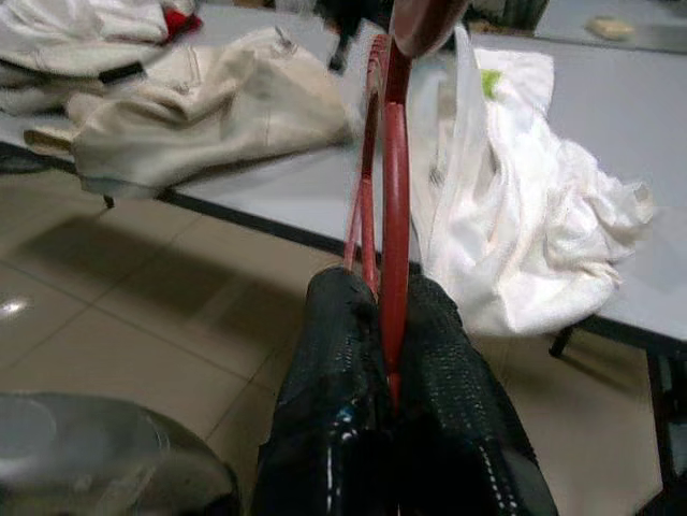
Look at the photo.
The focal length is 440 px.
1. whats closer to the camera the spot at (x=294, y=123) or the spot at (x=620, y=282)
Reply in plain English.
The spot at (x=620, y=282) is closest.
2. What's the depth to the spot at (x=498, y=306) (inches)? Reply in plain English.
The camera is 9.9 in from the spot at (x=498, y=306).
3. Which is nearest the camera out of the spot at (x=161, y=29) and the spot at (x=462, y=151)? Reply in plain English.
It's the spot at (x=462, y=151).
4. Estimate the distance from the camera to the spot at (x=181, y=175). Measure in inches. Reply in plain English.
14.7 in or so.
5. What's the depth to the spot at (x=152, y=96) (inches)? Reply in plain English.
The depth is 15.8 in.
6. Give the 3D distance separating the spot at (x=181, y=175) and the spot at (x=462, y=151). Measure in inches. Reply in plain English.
Close to 9.3 in.
